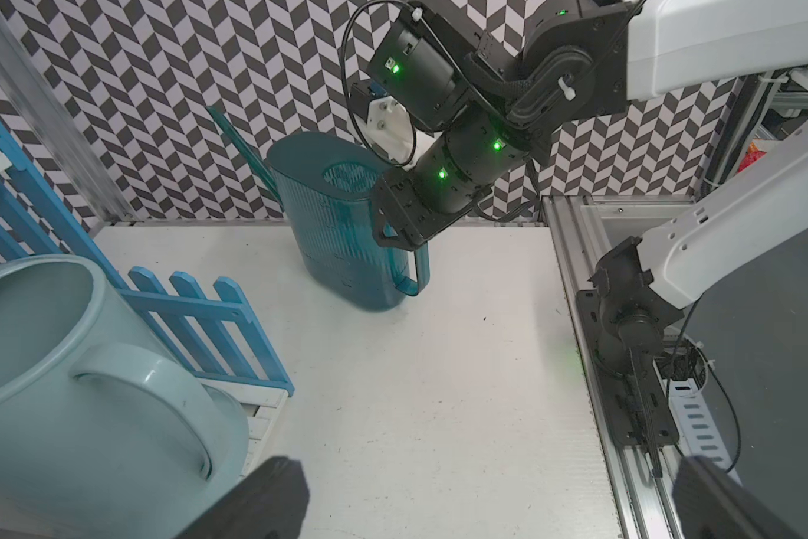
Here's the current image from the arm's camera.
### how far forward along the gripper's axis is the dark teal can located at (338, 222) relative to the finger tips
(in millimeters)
322 millimeters

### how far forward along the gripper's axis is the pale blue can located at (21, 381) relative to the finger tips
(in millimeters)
82 millimeters

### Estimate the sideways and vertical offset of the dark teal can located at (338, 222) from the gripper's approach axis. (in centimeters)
left by 12.5 centimeters, then down by 9.9 centimeters

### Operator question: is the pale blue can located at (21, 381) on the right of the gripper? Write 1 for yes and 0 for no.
0

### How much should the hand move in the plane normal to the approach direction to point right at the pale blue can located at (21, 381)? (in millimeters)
left by 216 millimeters, then down by 63 millimeters

